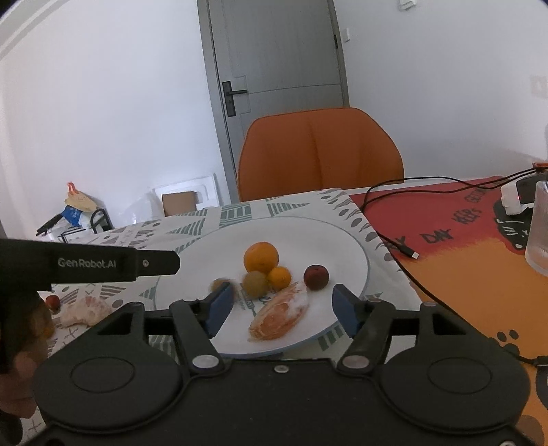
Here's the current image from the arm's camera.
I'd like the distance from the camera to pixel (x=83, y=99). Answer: 127.6 cm
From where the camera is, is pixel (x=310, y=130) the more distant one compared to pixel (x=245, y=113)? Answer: no
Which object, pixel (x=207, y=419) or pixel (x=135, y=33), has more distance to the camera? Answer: pixel (x=135, y=33)
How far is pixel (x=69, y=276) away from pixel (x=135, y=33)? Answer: 193.2 cm
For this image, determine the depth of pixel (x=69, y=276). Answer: 8.8 cm
